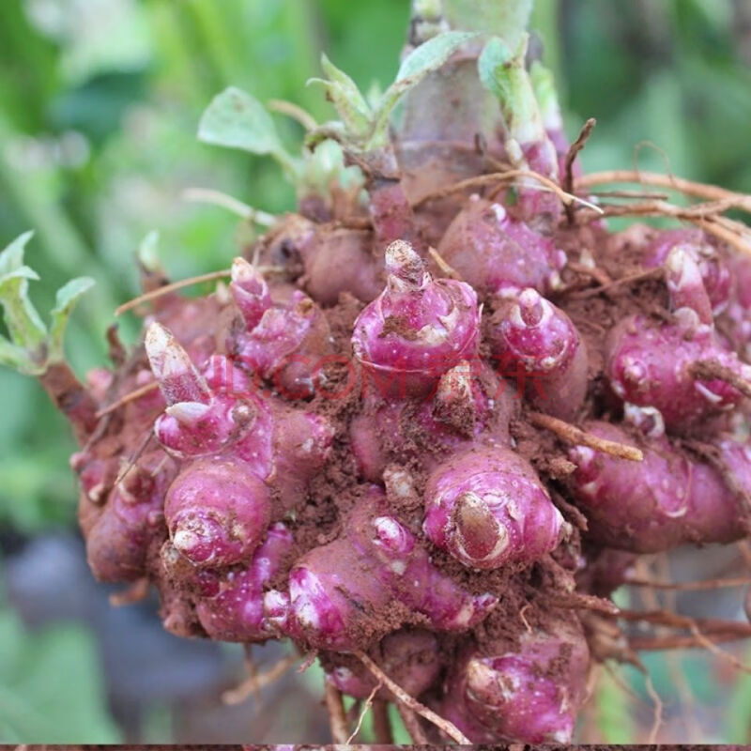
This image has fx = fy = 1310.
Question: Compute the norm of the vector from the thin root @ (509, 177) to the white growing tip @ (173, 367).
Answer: Just about 110 millimetres.

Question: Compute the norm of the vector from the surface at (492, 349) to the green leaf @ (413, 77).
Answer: Just about 74 millimetres.

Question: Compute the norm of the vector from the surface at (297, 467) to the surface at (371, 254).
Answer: Just about 66 millimetres.

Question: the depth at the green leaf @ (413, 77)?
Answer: I'd say 343 millimetres.

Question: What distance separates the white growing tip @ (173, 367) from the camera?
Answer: Approximately 329 millimetres.

